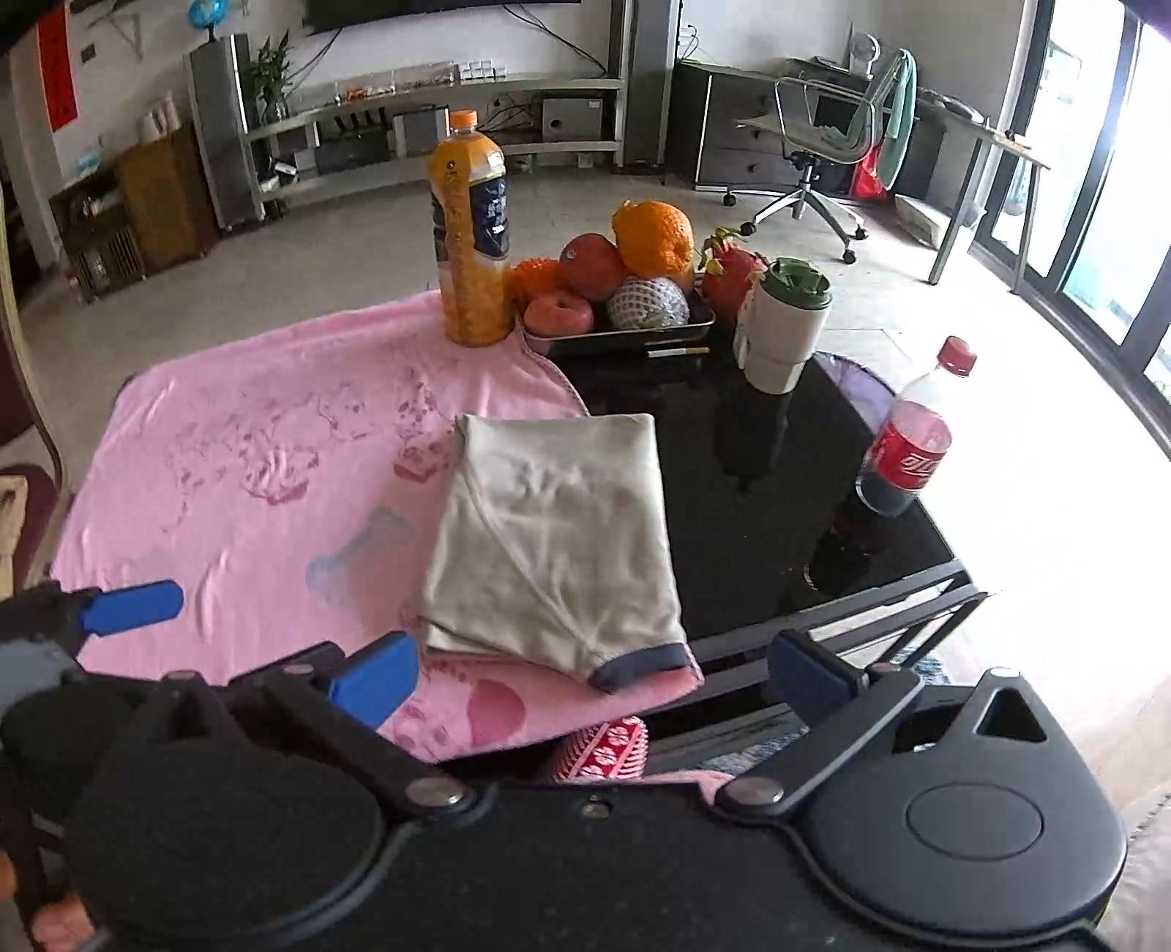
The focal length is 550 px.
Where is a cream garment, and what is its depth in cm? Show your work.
Location: (550, 563)
Edge pixels: (434, 553), (669, 552)
Size in the image = sqrt((669 - 434)**2 + (553 - 552)**2) = 235 px
Physical size ~ 19.1 cm
Distance from the camera = focal length * physical size / size in the image = 550 * 19.1 / 235 = 44.7 cm
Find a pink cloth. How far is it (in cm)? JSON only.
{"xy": [274, 474], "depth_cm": 50.9}
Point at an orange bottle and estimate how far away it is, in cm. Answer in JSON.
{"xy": [469, 203], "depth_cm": 52.2}
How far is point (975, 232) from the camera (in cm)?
210.6
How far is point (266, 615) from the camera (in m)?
0.406
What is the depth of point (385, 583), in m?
0.436
